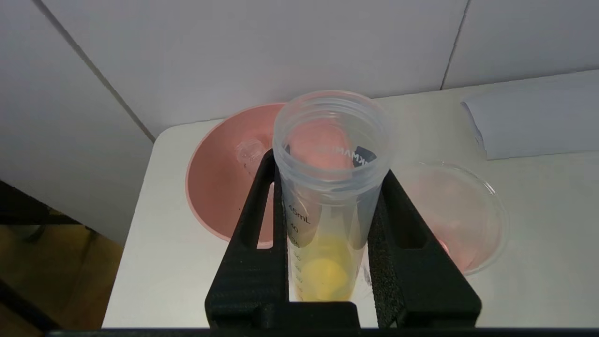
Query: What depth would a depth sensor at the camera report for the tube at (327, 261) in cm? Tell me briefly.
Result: About 11.0 cm from the camera.
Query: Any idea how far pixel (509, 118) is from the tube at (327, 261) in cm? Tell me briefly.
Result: Around 34.3 cm.
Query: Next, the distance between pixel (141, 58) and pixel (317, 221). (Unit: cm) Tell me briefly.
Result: Looks like 31.7 cm.
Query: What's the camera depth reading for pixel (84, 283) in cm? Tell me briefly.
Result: Somewhere near 110.7 cm.
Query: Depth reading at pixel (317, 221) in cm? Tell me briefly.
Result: 9.7 cm or so.
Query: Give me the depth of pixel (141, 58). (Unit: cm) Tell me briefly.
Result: 32.5 cm, roughly.
